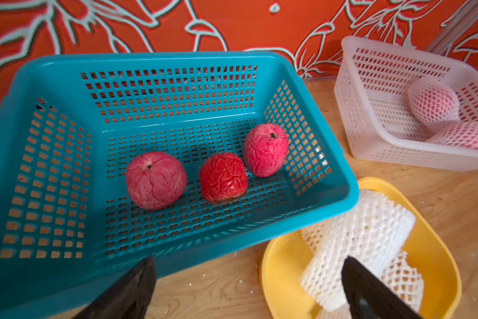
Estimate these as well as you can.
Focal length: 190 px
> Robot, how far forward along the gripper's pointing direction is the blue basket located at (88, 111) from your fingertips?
approximately 211 millimeters
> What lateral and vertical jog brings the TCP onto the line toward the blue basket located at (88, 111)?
left 234 millimeters and up 24 millimeters
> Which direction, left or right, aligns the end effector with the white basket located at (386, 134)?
right
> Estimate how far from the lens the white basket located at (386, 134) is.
approximately 272 millimeters
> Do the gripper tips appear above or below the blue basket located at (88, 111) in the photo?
below
